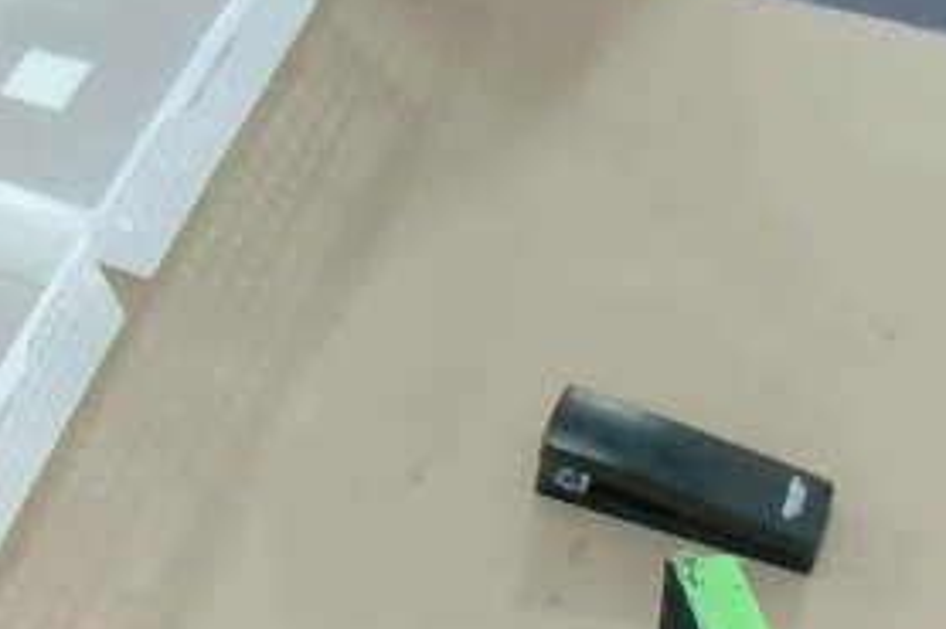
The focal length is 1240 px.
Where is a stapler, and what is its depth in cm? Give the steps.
Location: (689, 477)
Edge pixels: (547, 437), (826, 523)
Span in pixels = sqrt((826 - 547)^2 + (523 - 437)^2) = 292 px
True span: about 11.2 cm
Depth = focal length * true span / span in pixels = 1240 * 11.2 / 292 = 47.6 cm
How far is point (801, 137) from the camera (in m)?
0.568
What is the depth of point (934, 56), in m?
0.578
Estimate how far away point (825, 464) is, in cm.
49.0
